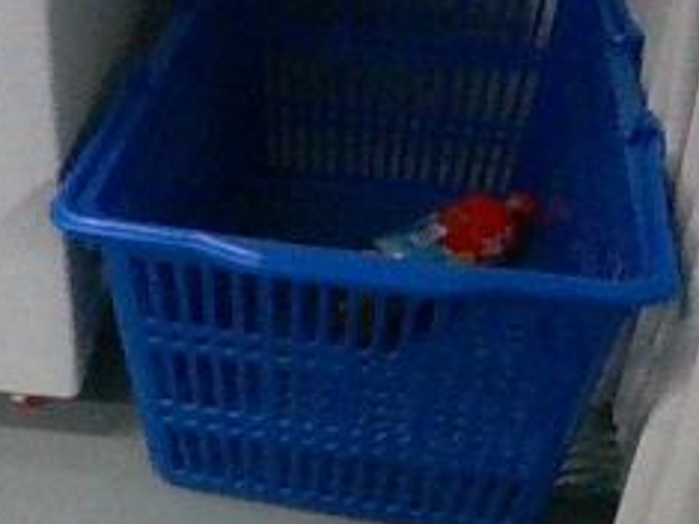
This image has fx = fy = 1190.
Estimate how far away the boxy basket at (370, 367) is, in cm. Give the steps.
Real size ≈ 35.9 cm
Edges: (62, 174), (681, 263)
Size in the image = sqrt((681 - 62)^2 + (263 - 174)^2) = 625 px
Distance from the camera = focal length * real size / size in the image = 1190 * 35.9 / 625 = 68.4 cm
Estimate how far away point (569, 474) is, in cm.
84.6
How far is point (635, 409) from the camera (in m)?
0.76
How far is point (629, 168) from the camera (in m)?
0.71
